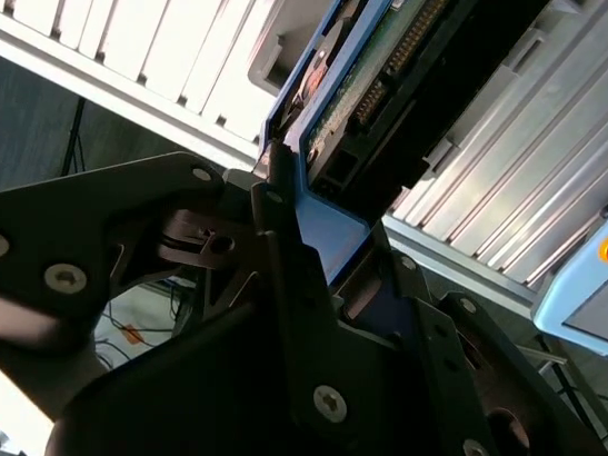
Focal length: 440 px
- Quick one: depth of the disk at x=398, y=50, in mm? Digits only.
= 116
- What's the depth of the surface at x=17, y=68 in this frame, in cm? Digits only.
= 114.6
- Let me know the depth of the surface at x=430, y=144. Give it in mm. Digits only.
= 125
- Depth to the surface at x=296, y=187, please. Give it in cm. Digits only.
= 13.2
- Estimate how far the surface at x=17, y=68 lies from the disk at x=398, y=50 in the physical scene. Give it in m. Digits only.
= 1.361
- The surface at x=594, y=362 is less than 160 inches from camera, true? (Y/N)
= Y
